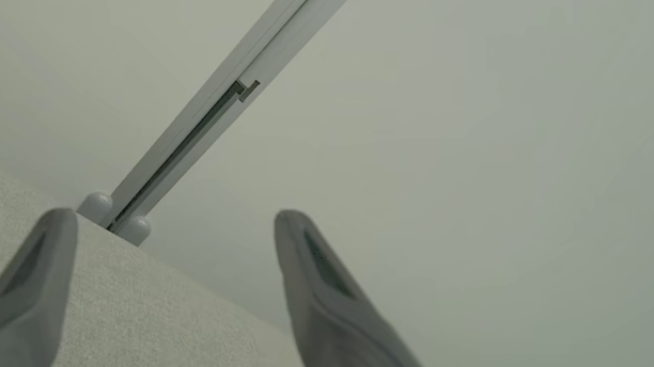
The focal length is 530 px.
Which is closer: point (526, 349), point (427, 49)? Comparing point (526, 349) with point (427, 49), the nearer to the camera is point (427, 49).
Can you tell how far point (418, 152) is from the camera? The estimated depth of point (418, 152) from the camera is 812 mm.
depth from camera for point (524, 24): The range from the camera to point (524, 24) is 759 mm.
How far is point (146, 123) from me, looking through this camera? Judging by eye, point (146, 123) is 669 mm from the camera.
